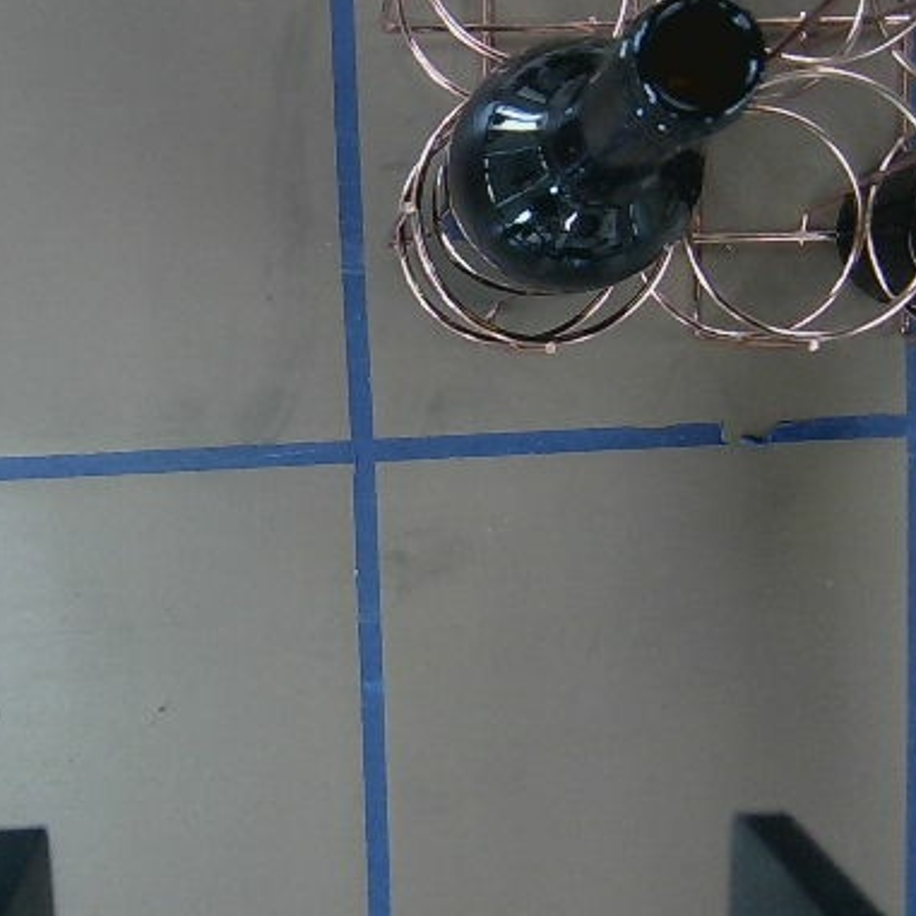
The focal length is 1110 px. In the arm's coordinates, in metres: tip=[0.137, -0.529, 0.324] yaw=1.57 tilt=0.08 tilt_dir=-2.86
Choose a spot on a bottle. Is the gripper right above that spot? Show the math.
Bottle: pixel (575, 145)
Where the gripper would land: (348, 555)
Offset right in the picture ≈ 0.055 m
Offset up in the picture ≈ 0.127 m
Picture right, in the arm's axes = (cos(yaw), sin(yaw)) = (cos(1.57), sin(1.57)) = (0.001, 1.000)
Picture up, in the arm's axes = (-sin(yaw), cos(yaw)) = (-1.000, 0.001)
Move = offset right × picture right + offset up × picture up = 0.055 × (0.001, 1.000) + 0.127 × (-1.000, 0.001) = (-0.127, 0.055) m
Target = tip + move = (0.137, -0.529) + (-0.127, 0.055) = (0.010, -0.474) m
Length of the move = √((-0.127)² + 0.055²) = 0.138 m
Lined up (within 0.02 m)? 0.138 ≥ 0.02, so no
